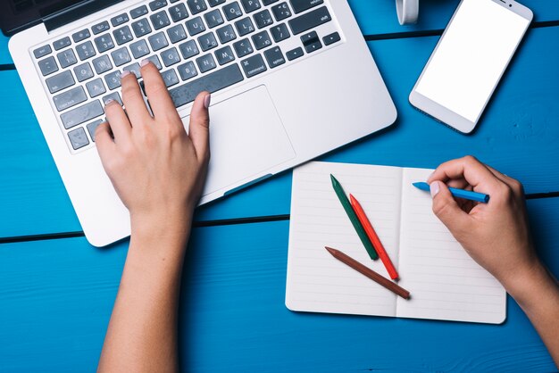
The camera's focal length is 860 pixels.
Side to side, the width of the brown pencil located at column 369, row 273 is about seven millimetres.
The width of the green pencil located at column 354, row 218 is seven millimetres.
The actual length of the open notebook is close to two hundred twenty-six millimetres.
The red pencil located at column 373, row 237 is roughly eight millimetres across.
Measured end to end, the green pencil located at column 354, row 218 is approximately ninety-two millimetres.
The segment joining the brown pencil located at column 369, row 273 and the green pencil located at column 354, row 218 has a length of fifty-four millimetres.
